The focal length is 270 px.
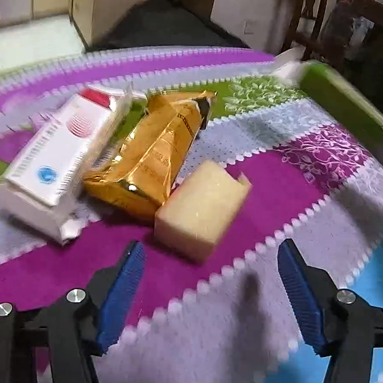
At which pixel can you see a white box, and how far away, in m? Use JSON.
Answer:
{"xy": [57, 157], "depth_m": 0.148}

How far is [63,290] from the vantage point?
118 mm

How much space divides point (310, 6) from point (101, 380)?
5.788 ft

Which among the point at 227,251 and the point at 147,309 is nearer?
the point at 147,309

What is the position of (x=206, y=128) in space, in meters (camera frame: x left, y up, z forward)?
(-0.013, 0.054, 0.222)

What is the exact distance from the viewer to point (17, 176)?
0.129 m

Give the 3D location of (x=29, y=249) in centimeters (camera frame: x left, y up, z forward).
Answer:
(9.2, -3.4, 12.6)

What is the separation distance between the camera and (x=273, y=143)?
0.227m

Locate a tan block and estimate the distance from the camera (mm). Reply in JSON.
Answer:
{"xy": [201, 208], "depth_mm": 132}

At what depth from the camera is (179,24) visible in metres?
1.035

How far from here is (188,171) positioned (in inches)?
7.29

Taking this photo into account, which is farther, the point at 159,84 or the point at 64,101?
the point at 159,84

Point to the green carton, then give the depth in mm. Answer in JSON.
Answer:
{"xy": [349, 106], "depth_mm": 153}

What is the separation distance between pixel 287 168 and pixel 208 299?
12.9cm

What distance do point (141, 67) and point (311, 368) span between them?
1.050 feet

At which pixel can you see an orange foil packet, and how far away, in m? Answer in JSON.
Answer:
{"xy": [151, 152], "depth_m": 0.148}

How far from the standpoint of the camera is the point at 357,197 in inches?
7.91

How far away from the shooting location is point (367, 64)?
1.184 m

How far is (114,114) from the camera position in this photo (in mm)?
179

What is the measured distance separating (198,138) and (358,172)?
0.162 m

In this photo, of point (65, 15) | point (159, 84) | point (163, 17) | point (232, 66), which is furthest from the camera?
point (65, 15)
